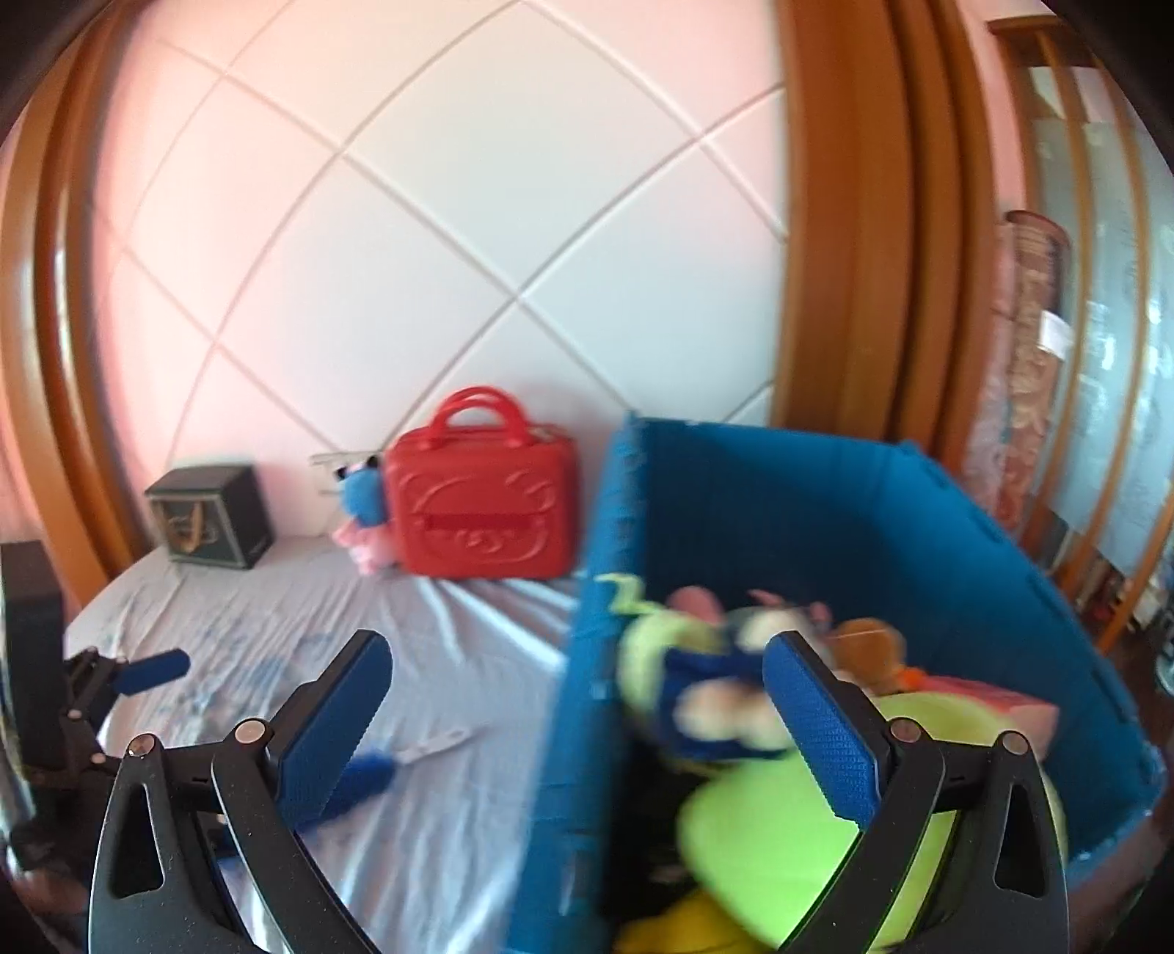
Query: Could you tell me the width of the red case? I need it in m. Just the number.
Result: 0.284
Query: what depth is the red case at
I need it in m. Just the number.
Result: 0.630
